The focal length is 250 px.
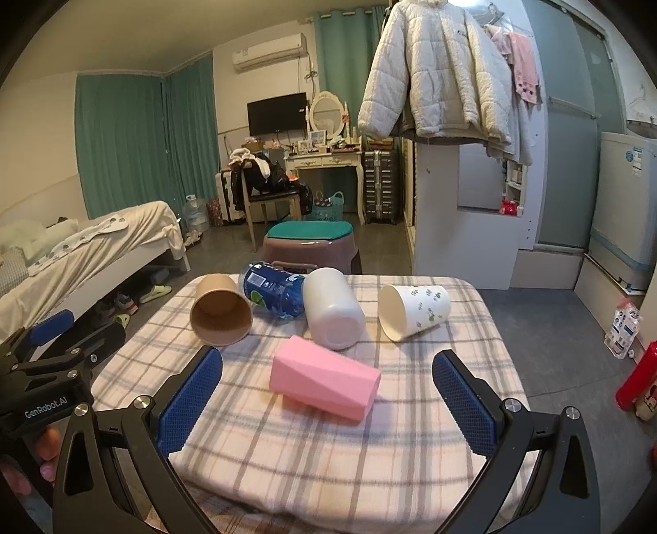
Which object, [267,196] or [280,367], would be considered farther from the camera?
[267,196]

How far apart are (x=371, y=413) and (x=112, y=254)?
5.178ft

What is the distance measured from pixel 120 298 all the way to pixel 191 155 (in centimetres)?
254.7

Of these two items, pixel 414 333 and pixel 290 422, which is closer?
pixel 290 422

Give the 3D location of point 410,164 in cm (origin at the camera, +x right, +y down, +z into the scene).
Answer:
(65.4, -89.0, 182.2)

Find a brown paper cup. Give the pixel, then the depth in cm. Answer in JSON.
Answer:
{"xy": [220, 312], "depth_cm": 39.3}

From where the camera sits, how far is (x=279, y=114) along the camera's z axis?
7.798 ft

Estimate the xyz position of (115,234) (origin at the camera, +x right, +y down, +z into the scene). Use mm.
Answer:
(-1260, -244, 1092)

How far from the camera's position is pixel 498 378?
0.231 m

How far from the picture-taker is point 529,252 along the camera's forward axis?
110.4 centimetres

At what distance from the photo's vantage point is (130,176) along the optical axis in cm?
232.3

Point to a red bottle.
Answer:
(638, 375)

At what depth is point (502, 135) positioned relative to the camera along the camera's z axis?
66.5 centimetres

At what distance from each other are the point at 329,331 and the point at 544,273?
1566 mm

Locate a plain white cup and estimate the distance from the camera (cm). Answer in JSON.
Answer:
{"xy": [334, 307], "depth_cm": 29.1}

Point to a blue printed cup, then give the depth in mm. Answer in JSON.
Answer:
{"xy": [275, 293], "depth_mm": 346}

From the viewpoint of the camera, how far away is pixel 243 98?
7.819 ft

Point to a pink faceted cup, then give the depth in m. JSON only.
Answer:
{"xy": [324, 380], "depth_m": 0.211}

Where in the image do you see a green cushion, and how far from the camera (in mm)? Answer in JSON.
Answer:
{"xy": [310, 231], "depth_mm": 886}

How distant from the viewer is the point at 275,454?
0.189 meters

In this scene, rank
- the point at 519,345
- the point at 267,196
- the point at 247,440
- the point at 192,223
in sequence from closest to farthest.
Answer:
the point at 247,440 → the point at 519,345 → the point at 267,196 → the point at 192,223

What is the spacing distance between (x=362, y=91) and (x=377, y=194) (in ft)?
3.819

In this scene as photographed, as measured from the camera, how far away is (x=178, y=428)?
0.210 ft
